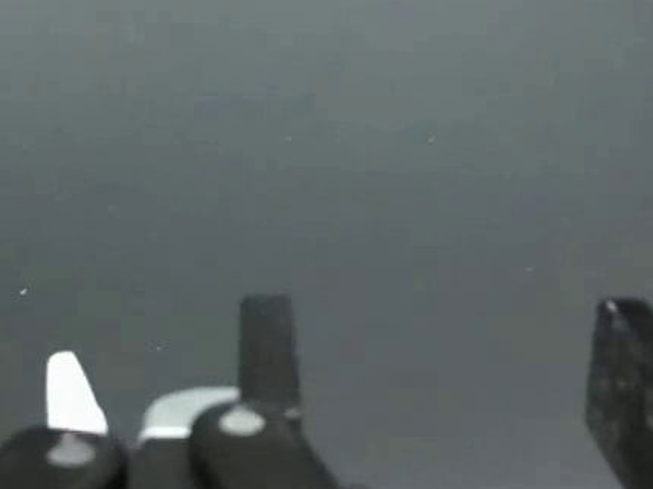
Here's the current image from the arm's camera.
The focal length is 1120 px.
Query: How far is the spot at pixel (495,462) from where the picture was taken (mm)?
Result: 308 millimetres
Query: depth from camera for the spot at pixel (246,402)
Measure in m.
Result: 0.13 metres
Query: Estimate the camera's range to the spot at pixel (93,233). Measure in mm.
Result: 339 millimetres
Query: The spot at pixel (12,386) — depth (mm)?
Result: 308 millimetres
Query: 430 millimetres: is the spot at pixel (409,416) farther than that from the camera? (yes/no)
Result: no
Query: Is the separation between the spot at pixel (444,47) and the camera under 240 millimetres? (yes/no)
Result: no
